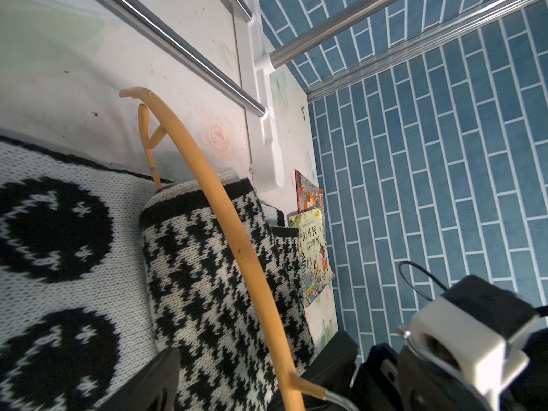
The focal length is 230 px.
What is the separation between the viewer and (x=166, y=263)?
171mm

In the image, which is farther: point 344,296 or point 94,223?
point 344,296

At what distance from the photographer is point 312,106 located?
79.2 centimetres

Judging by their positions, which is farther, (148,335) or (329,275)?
(329,275)

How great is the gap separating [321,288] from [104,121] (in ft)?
1.620

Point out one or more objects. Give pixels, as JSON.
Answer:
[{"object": "tan hanger", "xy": [239, 251]}]

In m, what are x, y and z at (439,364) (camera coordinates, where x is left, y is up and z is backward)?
(-0.053, -0.047, -0.067)

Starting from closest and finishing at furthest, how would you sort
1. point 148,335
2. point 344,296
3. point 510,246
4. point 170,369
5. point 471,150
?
1. point 170,369
2. point 148,335
3. point 510,246
4. point 471,150
5. point 344,296

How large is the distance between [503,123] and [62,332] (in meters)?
0.822

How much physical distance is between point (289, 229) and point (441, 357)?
0.263 m

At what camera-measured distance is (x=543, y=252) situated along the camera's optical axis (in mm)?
470

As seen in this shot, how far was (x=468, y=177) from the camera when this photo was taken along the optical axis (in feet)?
1.818

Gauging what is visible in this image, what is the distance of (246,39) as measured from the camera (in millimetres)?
405

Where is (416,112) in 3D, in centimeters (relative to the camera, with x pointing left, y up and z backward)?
(-39.9, 24.1, -63.2)

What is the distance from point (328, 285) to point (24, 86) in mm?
624

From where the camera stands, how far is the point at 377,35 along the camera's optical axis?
61.3cm

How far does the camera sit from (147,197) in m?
0.203

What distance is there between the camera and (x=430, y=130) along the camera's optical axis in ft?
1.998
